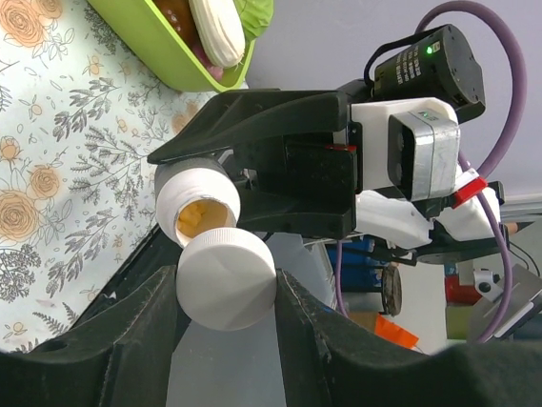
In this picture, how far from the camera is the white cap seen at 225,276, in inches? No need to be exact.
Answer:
5 inches
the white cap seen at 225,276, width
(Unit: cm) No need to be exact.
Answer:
4 centimeters
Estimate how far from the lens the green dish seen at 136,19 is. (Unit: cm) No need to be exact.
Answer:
37 centimeters
